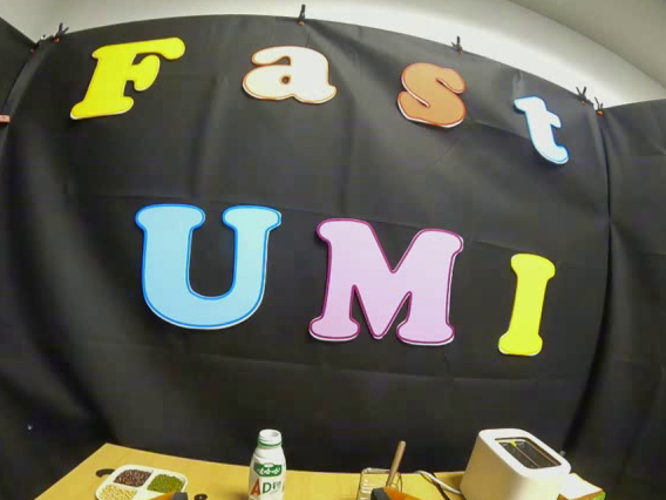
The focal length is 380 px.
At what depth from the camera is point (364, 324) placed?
79.4 cm

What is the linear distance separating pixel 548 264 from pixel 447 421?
55.5cm

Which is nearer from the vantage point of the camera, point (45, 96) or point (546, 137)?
point (45, 96)

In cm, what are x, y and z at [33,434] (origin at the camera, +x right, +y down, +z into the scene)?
(-70.5, 46.3, 57.0)

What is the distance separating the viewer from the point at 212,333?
2.463 ft

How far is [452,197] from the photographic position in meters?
0.895

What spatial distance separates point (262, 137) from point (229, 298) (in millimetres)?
424

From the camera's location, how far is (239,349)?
75.1 cm

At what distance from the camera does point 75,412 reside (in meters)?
0.629

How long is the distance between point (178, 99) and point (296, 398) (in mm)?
853

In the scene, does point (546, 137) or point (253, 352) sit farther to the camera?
point (546, 137)

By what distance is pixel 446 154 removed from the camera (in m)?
0.929

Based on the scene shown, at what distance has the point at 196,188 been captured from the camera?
0.768 meters

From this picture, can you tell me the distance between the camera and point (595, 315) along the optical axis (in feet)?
3.031

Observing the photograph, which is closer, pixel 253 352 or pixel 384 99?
pixel 253 352

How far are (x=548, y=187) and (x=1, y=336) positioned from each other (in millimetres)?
1535

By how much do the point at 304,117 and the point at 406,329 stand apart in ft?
1.990

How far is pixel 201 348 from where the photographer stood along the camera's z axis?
73.7cm

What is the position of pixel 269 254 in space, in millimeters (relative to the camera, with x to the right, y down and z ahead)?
(-135, 8, 792)

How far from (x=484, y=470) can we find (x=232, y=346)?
596 mm

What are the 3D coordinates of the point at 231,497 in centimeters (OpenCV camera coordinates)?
(-18.0, 52.5, 54.5)
